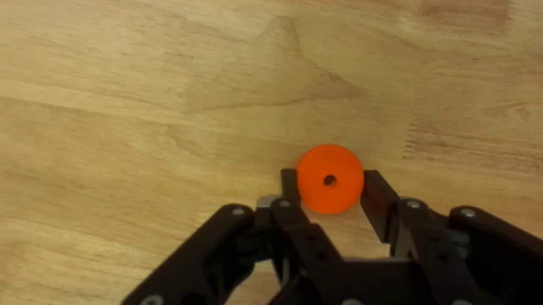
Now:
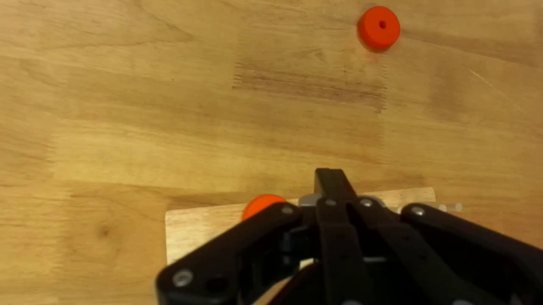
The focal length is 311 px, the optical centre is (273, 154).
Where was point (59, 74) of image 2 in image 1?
[207, 142]
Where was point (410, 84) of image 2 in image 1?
out of view
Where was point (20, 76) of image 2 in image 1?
[168, 145]
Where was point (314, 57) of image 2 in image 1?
[514, 114]
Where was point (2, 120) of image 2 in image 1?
[151, 196]
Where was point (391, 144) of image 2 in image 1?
out of view
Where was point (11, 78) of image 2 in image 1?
[159, 148]
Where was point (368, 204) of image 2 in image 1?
on the gripper
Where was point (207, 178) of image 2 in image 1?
hidden
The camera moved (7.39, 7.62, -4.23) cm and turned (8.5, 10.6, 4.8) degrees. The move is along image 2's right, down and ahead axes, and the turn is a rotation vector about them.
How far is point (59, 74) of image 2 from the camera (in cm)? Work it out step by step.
Same point in image 1: (207, 142)
Lens distortion: small
With the camera's turn undone = (207, 142) rotated by (-8.5, -10.6, -4.8) degrees = (144, 198)
Disparity in y = 198 - 74 = 124 px
Pixels from centre = 198 - 154 = 44 px
Depth = (focal length · move down - pixels from centre · move ahead) / disparity = (311 · 7.62 - 44 · (-4.23)) / 124 = (2369.82 - (-186.12)) / 124 = 2555.94 / 124 = 20.6 cm
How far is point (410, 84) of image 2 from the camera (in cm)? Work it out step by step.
Same point in image 1: out of view, so can't triangulate
Depth by eye ≈ 28.2 cm
